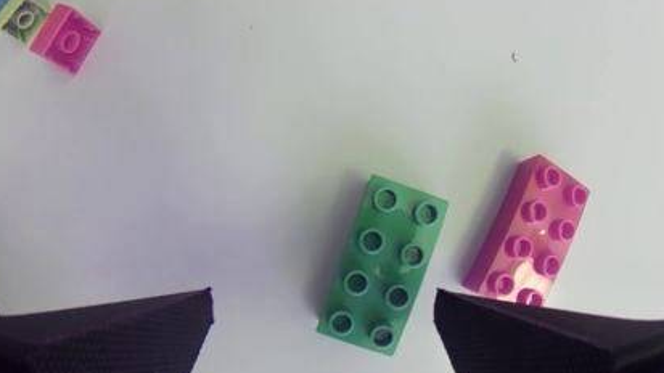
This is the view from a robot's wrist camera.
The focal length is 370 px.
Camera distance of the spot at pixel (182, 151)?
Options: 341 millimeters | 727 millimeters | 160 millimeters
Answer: 160 millimeters
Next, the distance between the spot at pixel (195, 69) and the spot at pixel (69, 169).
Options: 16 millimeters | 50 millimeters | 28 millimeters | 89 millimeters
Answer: 89 millimeters
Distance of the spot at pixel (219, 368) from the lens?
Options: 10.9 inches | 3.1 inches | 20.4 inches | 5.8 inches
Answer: 5.8 inches
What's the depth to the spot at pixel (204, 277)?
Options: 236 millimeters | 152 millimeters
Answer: 152 millimeters
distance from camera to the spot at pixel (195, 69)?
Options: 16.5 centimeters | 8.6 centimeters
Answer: 16.5 centimeters
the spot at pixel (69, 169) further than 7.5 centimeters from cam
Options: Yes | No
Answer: Yes
